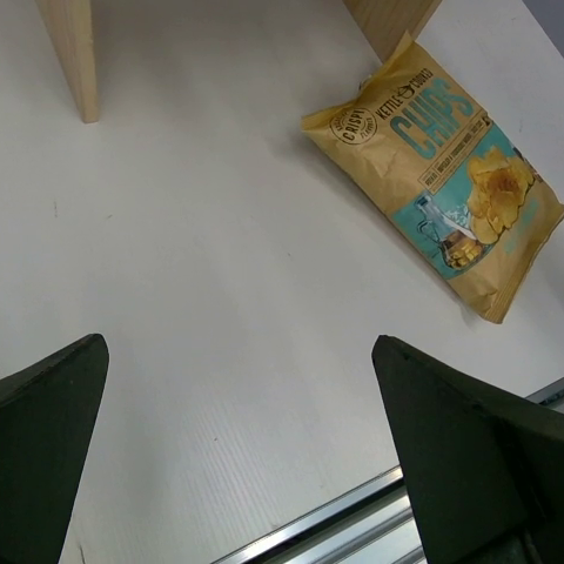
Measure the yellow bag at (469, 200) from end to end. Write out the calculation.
Real size ≈ 25.6 cm
Opposite edges: (361, 85), (530, 265)
Size in the image = sqrt((530 - 361)^2 + (265 - 85)^2) = 247 px
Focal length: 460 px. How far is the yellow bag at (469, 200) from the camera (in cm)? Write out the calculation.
Depth = focal length * real size / size in the image = 460 * 25.6 / 247 = 47.7 cm
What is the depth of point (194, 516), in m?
0.35
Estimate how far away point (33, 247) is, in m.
0.39
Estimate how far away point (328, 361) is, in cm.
41.8
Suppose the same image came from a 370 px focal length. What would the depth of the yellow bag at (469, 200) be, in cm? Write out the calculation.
Depth = focal length * real size / size in the image = 370 * 25.6 / 247 = 38.3 cm
